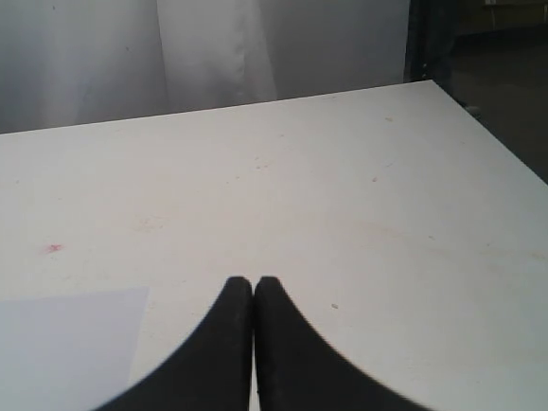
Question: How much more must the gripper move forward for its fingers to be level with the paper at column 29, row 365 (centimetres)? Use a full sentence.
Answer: Projected onto the approach axis, the distance from the fingertips to the paper at column 29, row 365 comes to 17.2 cm.

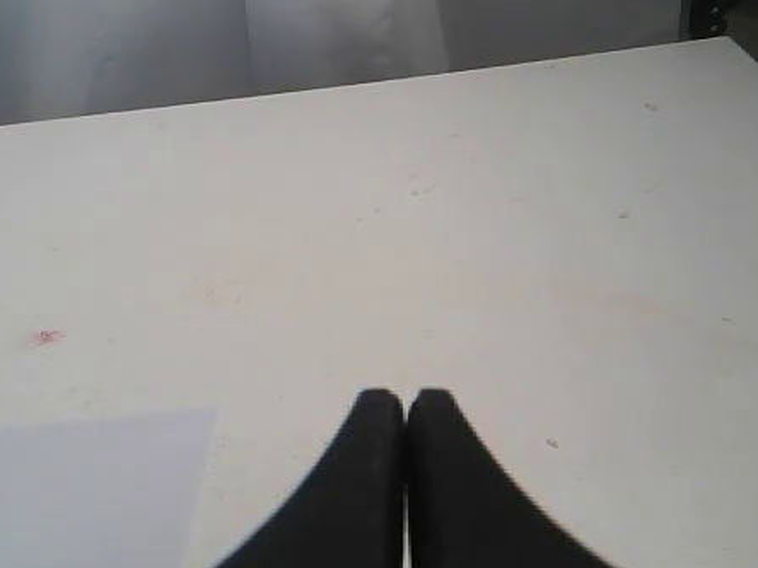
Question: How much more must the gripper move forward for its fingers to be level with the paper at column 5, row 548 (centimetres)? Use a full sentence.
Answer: Projected onto the approach axis, the distance from the fingertips to the paper at column 5, row 548 comes to 17.2 cm.

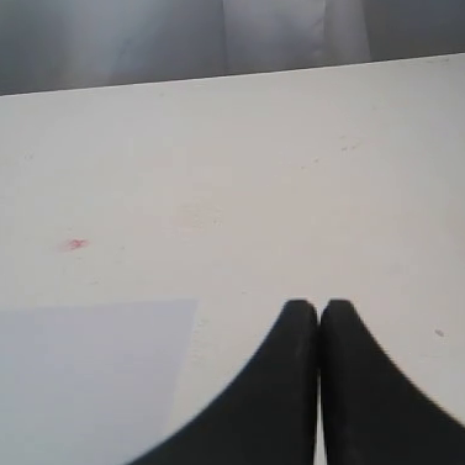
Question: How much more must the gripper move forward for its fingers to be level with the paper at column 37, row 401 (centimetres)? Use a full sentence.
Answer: Projected onto the approach axis, the distance from the fingertips to the paper at column 37, row 401 comes to 17.3 cm.

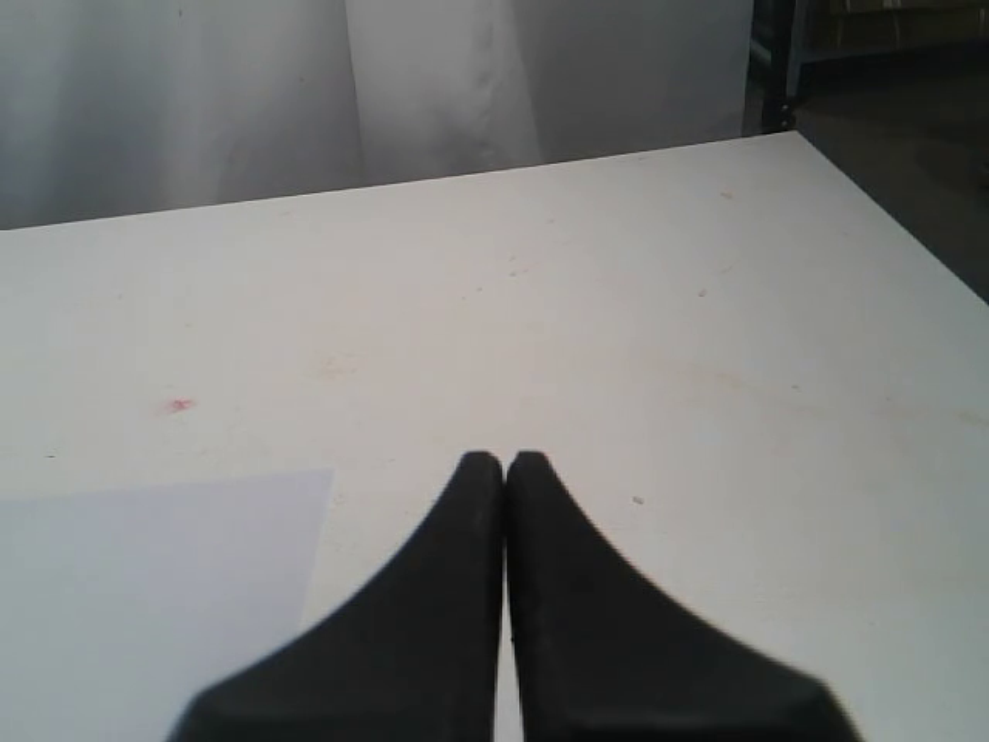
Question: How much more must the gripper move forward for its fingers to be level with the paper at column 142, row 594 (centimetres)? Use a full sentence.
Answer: Projected onto the approach axis, the distance from the fingertips to the paper at column 142, row 594 comes to 17.2 cm.

